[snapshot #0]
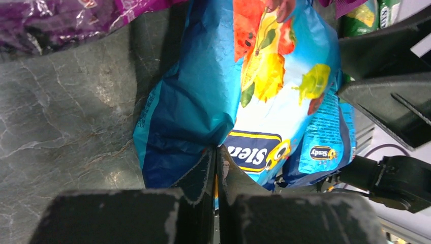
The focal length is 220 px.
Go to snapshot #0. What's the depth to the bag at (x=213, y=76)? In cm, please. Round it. That's 11 centimeters.
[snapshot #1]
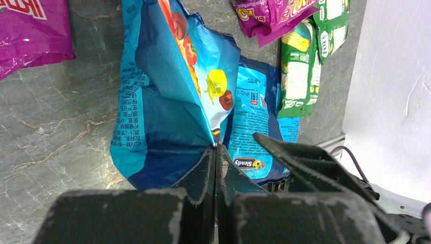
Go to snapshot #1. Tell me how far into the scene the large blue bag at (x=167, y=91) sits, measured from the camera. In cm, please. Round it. 14 centimeters or so.
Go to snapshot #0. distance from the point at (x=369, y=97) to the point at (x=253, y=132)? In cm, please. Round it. I get 9 centimeters.
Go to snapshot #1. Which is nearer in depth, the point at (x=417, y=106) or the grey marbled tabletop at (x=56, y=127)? That would be the grey marbled tabletop at (x=56, y=127).
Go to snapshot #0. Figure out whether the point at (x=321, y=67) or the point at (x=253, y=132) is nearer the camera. Going with the point at (x=253, y=132).
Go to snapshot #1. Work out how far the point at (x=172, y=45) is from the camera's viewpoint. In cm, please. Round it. That's 13 centimeters.
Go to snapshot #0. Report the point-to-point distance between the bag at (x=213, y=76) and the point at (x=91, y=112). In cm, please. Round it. About 7 centimeters apart.
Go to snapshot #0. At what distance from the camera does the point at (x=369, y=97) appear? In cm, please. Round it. Around 17 centimeters.
